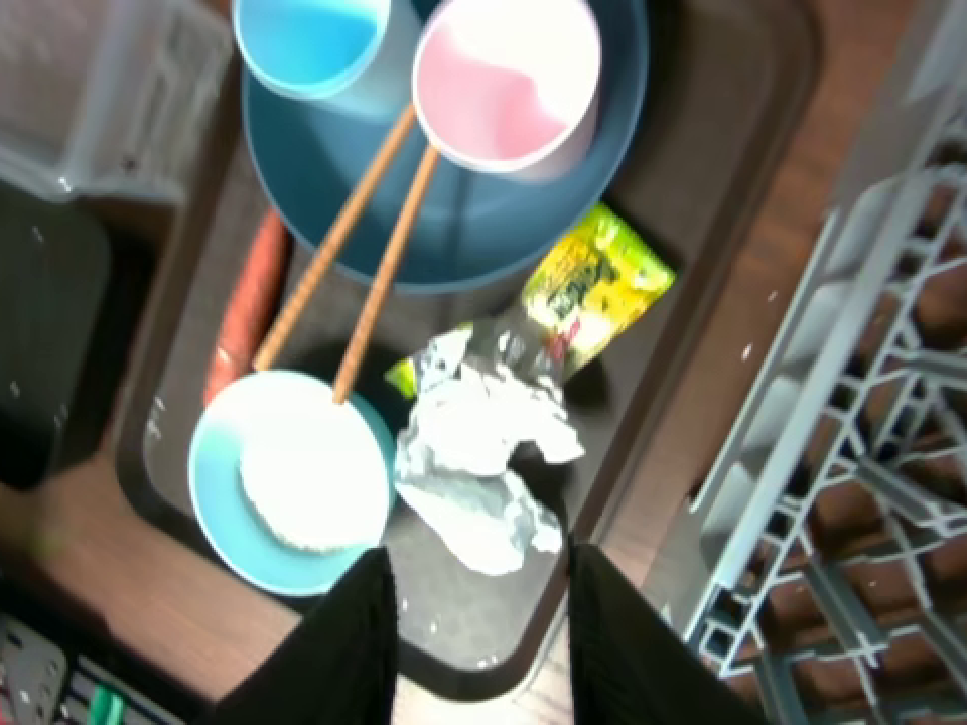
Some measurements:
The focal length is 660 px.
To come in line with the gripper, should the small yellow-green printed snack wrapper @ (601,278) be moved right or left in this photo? left
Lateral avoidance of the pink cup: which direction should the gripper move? left
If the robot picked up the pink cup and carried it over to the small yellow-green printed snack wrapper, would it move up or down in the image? down
